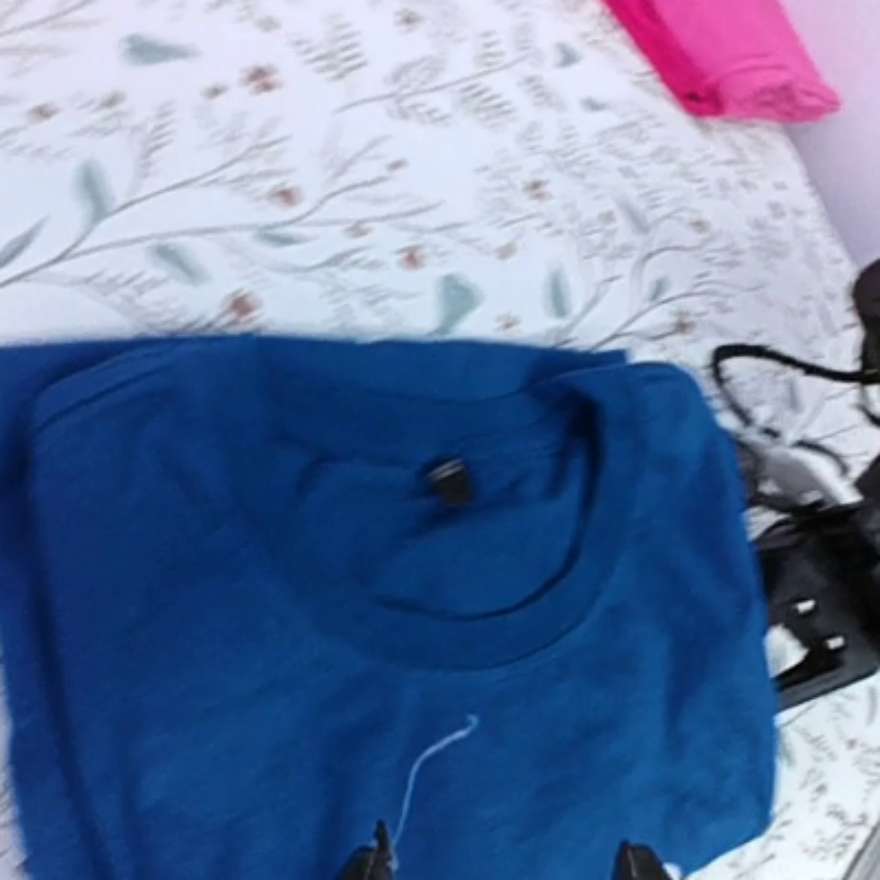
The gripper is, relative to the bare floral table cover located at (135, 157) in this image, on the right.
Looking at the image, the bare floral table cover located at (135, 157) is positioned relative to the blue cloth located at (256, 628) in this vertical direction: up.
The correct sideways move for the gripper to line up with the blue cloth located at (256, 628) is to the left.
